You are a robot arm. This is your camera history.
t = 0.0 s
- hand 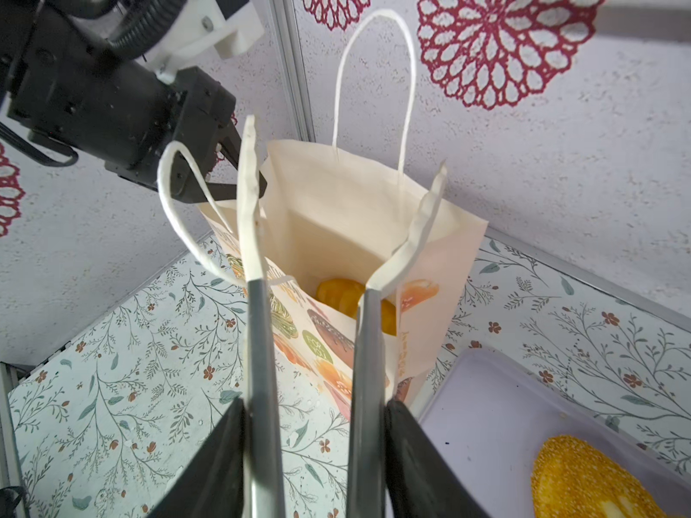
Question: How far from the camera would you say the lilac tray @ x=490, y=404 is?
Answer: approximately 37 centimeters

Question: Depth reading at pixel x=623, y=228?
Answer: approximately 43 centimeters

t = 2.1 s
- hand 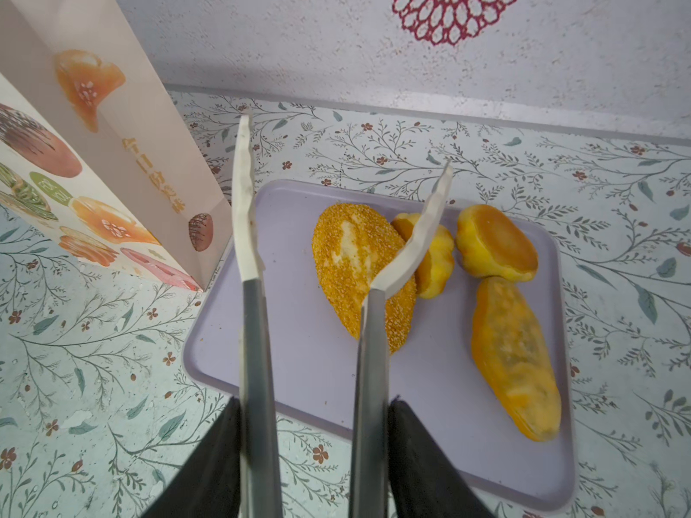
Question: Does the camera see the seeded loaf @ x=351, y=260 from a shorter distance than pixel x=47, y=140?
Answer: nope

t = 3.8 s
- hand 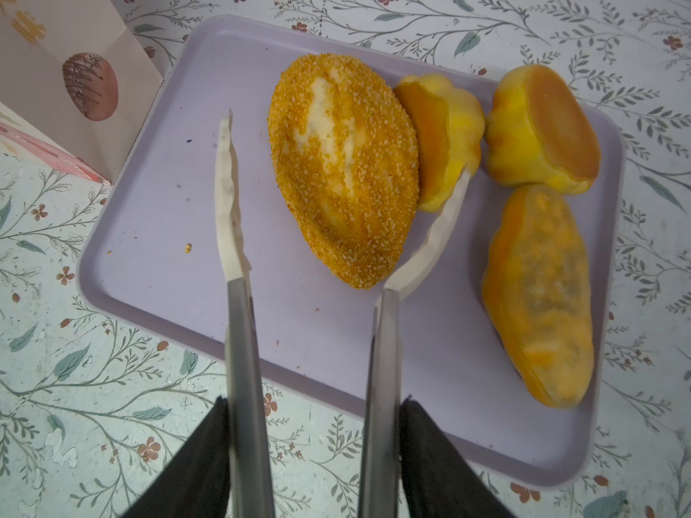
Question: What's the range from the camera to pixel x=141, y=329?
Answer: approximately 20 centimeters

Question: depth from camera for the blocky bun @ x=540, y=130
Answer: approximately 19 centimeters

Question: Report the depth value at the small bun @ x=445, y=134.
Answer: approximately 18 centimeters

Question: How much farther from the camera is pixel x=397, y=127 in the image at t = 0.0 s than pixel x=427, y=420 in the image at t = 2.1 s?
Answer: 27 centimeters

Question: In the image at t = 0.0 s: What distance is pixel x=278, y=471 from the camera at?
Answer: approximately 8 centimeters

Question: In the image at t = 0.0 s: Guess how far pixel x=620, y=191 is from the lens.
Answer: approximately 41 centimeters

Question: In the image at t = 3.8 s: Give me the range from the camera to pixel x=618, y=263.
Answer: approximately 24 centimeters

